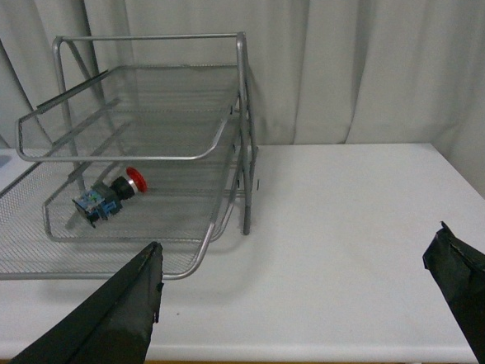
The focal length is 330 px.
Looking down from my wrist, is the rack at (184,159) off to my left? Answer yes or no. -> yes
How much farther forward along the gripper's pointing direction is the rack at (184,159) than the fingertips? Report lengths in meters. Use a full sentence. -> The approach-axis offset between the TCP and the rack at (184,159) is 0.232 m.
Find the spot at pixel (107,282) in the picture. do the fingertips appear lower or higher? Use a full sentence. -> In the picture, the fingertips appear higher than the spot at pixel (107,282).
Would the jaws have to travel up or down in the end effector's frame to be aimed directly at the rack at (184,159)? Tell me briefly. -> Go down.
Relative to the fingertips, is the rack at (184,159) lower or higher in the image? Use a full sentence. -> The rack at (184,159) is higher in the image.
